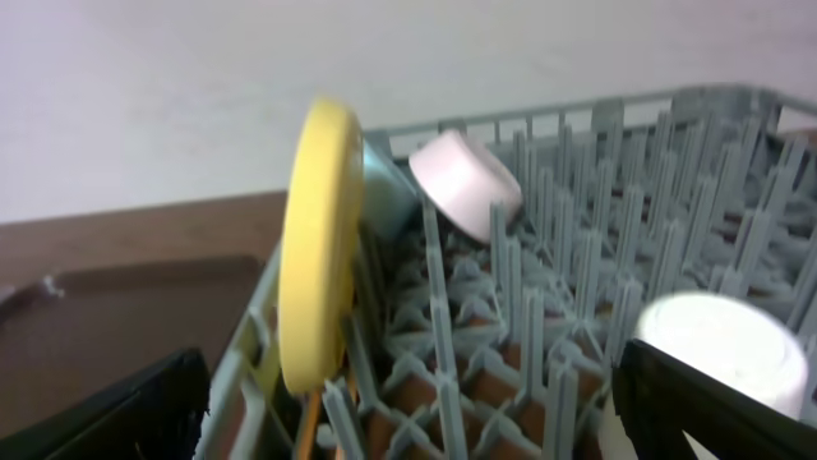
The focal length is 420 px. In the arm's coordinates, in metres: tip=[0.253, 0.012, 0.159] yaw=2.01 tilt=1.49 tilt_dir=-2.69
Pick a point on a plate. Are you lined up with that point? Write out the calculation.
Plate: at (319, 243)
Where the gripper would land if lowered vertically: below the picture
Offset right in the picture ≈ -0.041 m
Offset up in the picture ≈ 0.092 m
Picture right, in the arm's axes = (cos(yaw), sin(yaw)) = (cos(2.01), sin(2.01)) = (-0.425, 0.905)
Picture up, in the arm's axes = (-sin(yaw), cos(yaw)) = (-0.905, -0.425)
Move = offset right × picture right + offset up × picture up = -0.041 × (-0.425, 0.905) + 0.092 × (-0.905, -0.425) = (-0.066, -0.076) m
Goal = tip + move = (0.253, 0.012) + (-0.066, -0.076) = (0.187, -0.064) m
Length of the move = √((-0.066)² + (-0.076)²) = 0.101 m
Lined up (within 0.02 m)? 0.101 ≥ 0.02, so no
